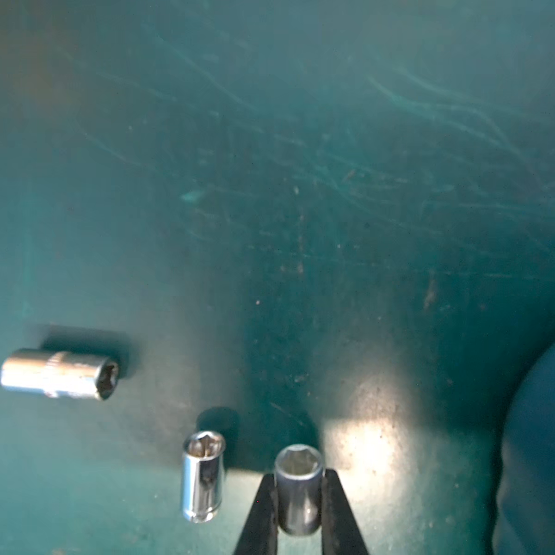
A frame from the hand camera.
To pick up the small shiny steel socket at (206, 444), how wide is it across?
about 0.012 meters

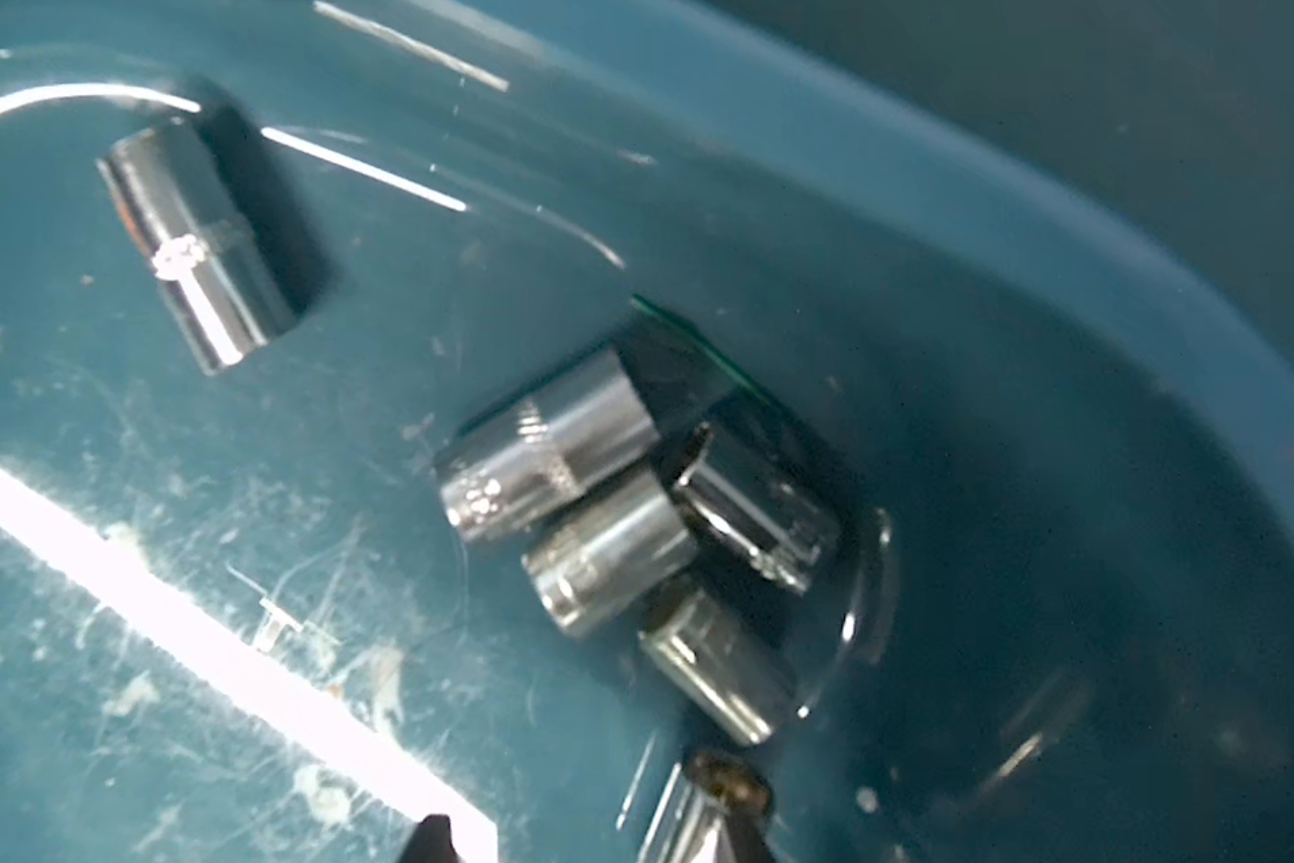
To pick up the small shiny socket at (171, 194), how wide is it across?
about 0.011 meters

